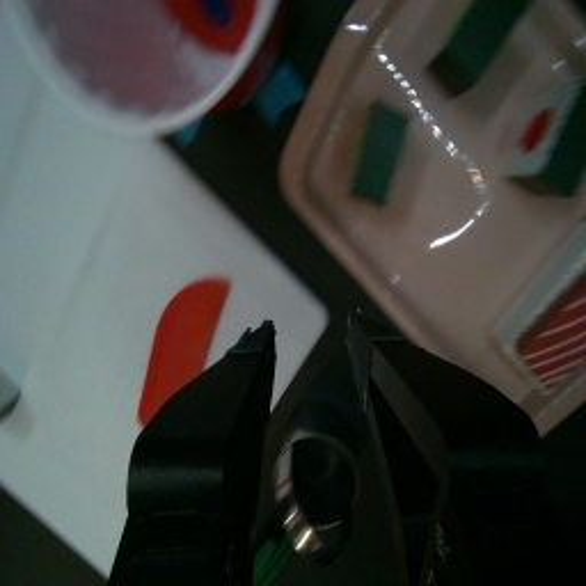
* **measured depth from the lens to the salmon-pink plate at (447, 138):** 8.1 inches
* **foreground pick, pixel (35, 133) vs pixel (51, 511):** pixel (35, 133)
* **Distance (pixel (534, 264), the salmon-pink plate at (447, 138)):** 3.1 inches
